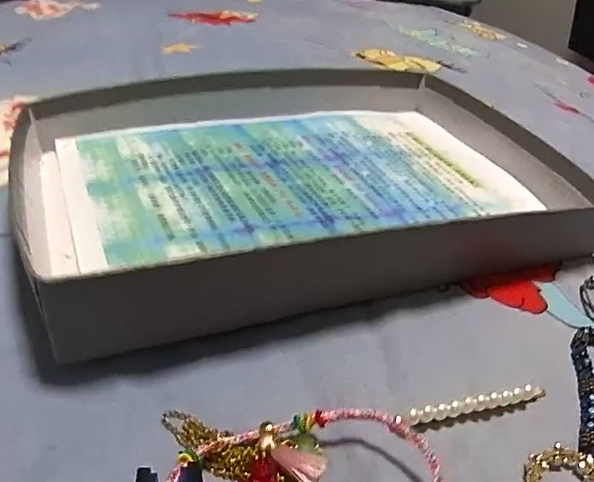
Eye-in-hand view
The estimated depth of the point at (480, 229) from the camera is 20.4 cm.
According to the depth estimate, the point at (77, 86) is 40.2 cm from the camera.
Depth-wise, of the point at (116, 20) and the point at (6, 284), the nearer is the point at (6, 284).
